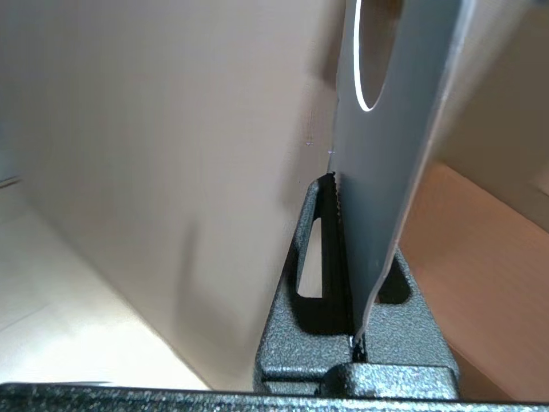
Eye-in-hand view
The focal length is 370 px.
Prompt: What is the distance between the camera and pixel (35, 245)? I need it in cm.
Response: Depth: 109.6 cm.

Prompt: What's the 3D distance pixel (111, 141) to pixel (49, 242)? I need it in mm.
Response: Best guess: 672 mm.

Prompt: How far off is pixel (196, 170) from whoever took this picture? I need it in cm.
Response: Roughly 47.5 cm.

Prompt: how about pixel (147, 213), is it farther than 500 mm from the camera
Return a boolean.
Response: true

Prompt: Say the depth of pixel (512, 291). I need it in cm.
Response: Maybe 59.8 cm.

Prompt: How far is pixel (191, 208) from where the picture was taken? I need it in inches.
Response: Approximately 20.8 in.

